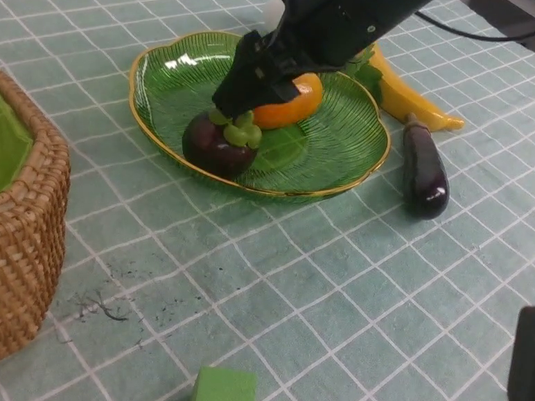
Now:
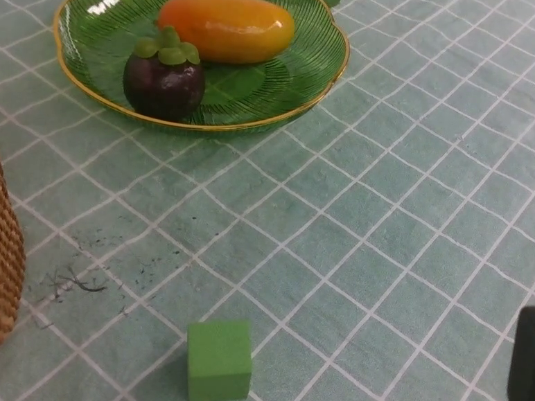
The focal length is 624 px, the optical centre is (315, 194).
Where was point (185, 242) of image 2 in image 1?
[208, 290]
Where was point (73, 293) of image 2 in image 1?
[96, 316]
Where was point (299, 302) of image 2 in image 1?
[303, 369]
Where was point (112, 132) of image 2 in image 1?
[161, 176]
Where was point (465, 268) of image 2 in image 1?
[465, 371]
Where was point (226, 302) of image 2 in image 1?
[235, 354]
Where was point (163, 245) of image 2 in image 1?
[188, 289]
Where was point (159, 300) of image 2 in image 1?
[174, 340]
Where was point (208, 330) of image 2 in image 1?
[218, 376]
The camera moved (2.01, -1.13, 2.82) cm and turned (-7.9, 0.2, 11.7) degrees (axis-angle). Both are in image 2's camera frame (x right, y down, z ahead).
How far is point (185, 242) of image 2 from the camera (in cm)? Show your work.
Match in image 1: (208, 290)
Lens distortion: small
Without the rotation = (208, 290) rotated by (7.9, -0.2, -11.7) degrees = (220, 223)
Shift in x = 220 - 185 = 35 px
Pixels from centre = 220 - 315 = -95 px
Depth = (focal length × move right - pixels from centre × move ahead) / shift = (624 × 2.01 - (-95) × 2.82) / 35 = (1254.24 - (-267.9)) / 35 = 1522.14 / 35 = 43.5 cm
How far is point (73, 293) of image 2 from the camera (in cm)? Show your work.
Match in image 1: (96, 316)
Lens distortion: small
Without the rotation = (96, 316) rotated by (7.9, -0.2, -11.7) degrees = (118, 270)
Shift in x = 118 - 73 = 45 px
Pixels from centre = 118 - 315 = -197 px
Depth = (focal length × move right - pixels from centre × move ahead) / shift = (624 × 2.01 - (-197) × 2.82) / 45 = (1254.24 - (-555.54)) / 45 = 1809.78 / 45 = 40.2 cm
